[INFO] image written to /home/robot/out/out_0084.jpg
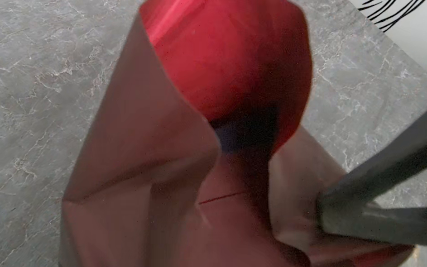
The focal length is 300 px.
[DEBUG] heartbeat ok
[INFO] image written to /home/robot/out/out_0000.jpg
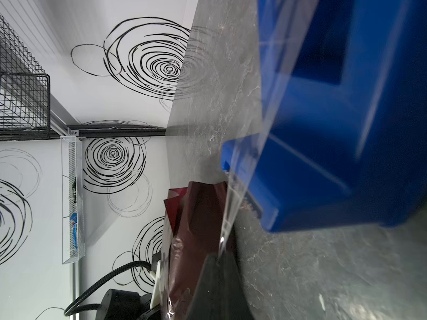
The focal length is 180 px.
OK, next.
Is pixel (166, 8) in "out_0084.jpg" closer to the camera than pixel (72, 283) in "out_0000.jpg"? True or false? true
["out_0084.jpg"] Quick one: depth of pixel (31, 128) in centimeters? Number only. 24.3
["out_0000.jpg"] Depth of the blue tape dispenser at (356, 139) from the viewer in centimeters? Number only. 4.8
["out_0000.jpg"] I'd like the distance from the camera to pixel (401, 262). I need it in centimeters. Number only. 7.7
